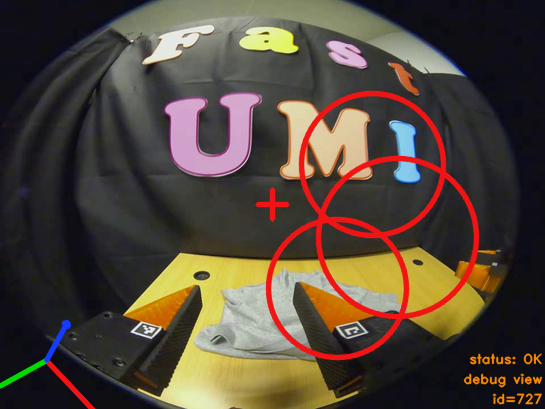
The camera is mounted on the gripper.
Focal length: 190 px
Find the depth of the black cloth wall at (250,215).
Depth: 22.8 inches.
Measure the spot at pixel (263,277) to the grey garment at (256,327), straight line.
9.3 inches or so.
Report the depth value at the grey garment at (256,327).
I'd say 10.7 inches.
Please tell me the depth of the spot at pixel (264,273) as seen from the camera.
About 20.7 inches from the camera.
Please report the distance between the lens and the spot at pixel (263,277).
I'd say 20.0 inches.
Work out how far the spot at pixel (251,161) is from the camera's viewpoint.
Its depth is about 21.3 inches.
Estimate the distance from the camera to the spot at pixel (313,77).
Looks like 20.0 inches.
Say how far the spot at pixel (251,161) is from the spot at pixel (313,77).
They're about 17.9 inches apart.
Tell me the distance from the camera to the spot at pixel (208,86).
About 18.5 inches from the camera.
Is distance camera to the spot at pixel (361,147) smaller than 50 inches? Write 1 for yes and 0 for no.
1
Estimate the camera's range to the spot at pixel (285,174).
Around 22.1 inches.
